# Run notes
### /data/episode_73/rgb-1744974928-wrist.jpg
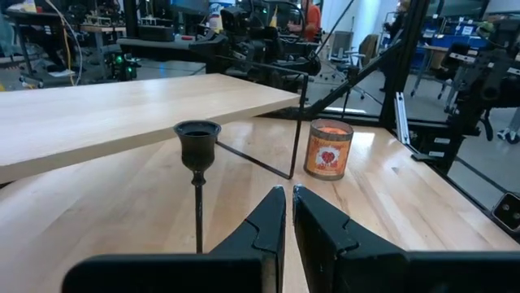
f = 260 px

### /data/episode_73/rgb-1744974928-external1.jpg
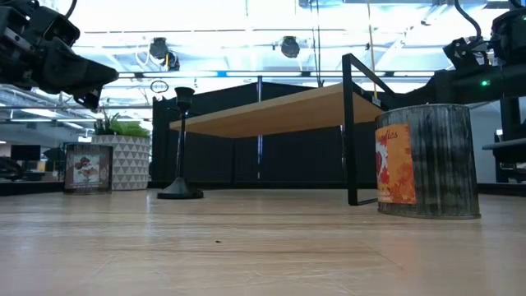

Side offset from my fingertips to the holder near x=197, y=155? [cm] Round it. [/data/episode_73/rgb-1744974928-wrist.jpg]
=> Left: 5 cm
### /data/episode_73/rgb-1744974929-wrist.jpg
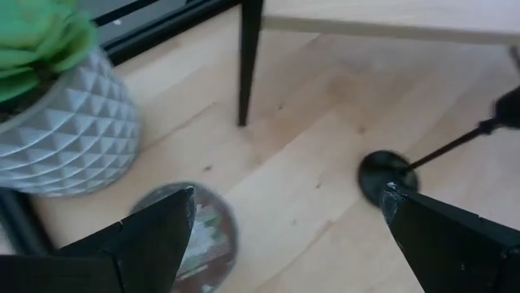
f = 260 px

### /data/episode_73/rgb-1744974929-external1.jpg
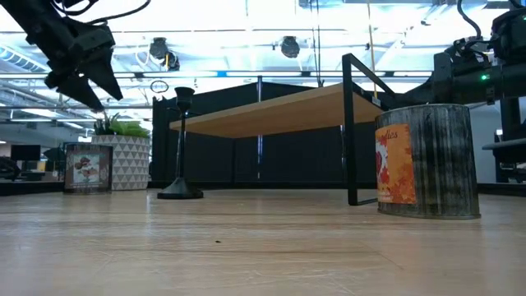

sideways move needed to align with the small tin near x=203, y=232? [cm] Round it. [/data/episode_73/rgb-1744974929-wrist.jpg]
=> Left: 7 cm
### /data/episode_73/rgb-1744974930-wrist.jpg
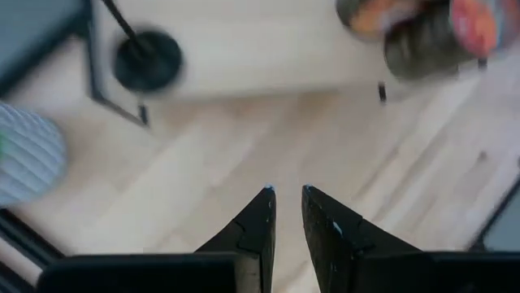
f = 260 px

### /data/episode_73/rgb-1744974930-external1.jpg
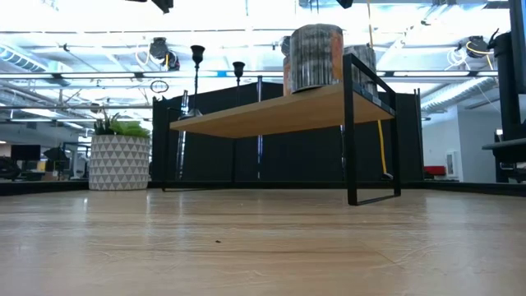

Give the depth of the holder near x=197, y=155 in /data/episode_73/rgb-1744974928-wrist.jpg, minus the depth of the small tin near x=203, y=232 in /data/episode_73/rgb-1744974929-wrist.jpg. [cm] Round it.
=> -7 cm
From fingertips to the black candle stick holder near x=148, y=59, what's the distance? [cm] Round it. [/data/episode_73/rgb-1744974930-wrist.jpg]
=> About 21 cm
